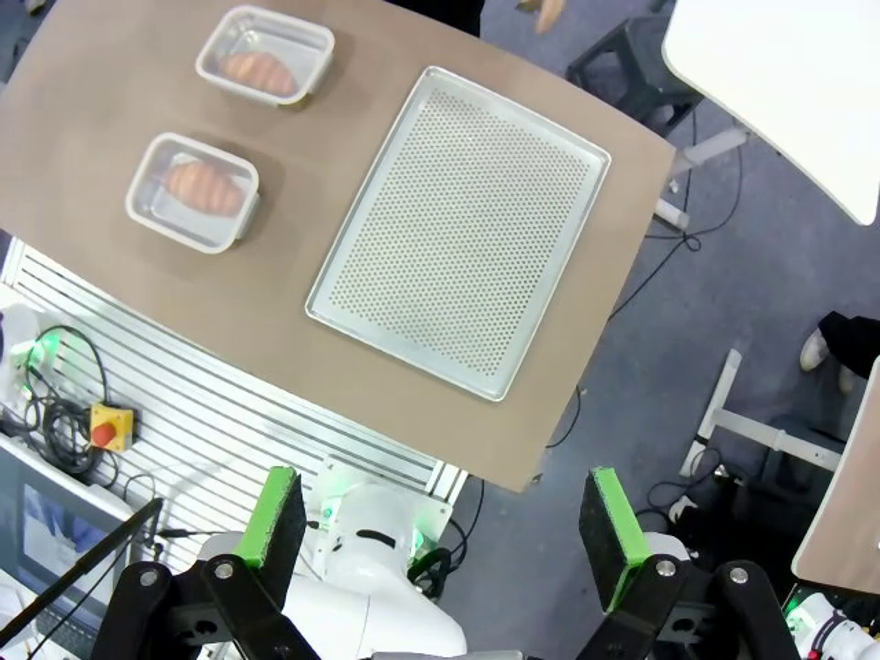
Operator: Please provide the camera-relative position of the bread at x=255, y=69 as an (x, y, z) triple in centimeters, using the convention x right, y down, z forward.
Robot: (-26.6, -38.5, 60.5)
